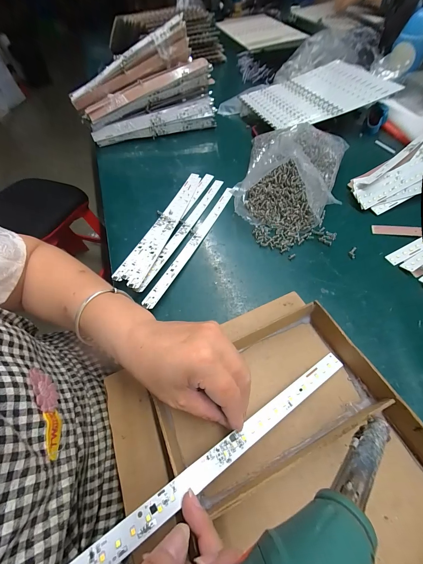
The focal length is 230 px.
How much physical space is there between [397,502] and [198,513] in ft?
0.55

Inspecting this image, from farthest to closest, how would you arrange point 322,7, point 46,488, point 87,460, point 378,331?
point 322,7 > point 378,331 > point 87,460 > point 46,488

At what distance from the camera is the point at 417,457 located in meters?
0.21

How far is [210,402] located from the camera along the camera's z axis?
203 millimetres

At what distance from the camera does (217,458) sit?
7.63 inches

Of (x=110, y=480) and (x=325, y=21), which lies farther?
(x=325, y=21)

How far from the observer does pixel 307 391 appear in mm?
237

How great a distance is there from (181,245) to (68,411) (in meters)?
0.25

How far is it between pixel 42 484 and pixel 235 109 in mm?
819

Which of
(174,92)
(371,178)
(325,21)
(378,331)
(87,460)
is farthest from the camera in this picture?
(325,21)

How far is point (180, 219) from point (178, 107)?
34.6cm

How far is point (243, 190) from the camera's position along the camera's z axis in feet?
1.18

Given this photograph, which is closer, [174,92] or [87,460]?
[87,460]

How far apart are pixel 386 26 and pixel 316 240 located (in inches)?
38.58

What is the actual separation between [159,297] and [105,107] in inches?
19.48

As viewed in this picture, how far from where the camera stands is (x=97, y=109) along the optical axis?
52.8 centimetres

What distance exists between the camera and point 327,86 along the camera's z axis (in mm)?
599

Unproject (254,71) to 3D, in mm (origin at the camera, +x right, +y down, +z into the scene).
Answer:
(149, -728, 805)

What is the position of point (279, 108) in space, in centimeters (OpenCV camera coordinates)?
(16.8, -43.1, 57.8)

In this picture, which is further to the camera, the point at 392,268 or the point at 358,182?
the point at 358,182

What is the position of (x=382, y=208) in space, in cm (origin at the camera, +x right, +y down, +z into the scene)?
(28.8, -12.5, 39.4)

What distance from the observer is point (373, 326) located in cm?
28.5

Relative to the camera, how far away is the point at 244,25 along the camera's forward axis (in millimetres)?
1198
